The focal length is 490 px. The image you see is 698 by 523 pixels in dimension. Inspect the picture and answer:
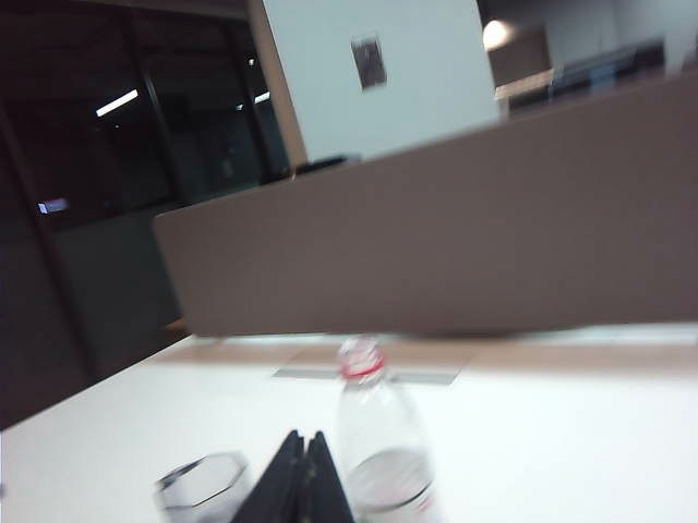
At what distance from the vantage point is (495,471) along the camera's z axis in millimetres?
527

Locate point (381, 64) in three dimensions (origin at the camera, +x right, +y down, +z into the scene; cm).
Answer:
(12.6, -94.9, 241.7)

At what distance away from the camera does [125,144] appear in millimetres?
3736

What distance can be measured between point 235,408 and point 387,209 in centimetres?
43.2

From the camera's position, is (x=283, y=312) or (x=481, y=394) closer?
(x=481, y=394)

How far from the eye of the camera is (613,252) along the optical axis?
68.2 cm

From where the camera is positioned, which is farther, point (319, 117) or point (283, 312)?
point (319, 117)

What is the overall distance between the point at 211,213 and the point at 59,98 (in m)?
3.008

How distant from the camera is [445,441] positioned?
601 millimetres

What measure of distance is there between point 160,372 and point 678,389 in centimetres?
103.1

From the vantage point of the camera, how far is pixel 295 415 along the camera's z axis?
2.525 ft

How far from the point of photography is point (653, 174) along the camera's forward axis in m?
0.625

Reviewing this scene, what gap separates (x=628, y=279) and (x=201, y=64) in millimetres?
4321

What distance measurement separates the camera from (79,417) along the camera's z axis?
1017 mm

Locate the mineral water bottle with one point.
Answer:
(376, 457)

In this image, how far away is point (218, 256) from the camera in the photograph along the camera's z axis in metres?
1.154

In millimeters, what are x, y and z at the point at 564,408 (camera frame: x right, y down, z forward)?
(254, 180, 605)

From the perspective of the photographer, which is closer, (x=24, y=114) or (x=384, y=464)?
(x=384, y=464)
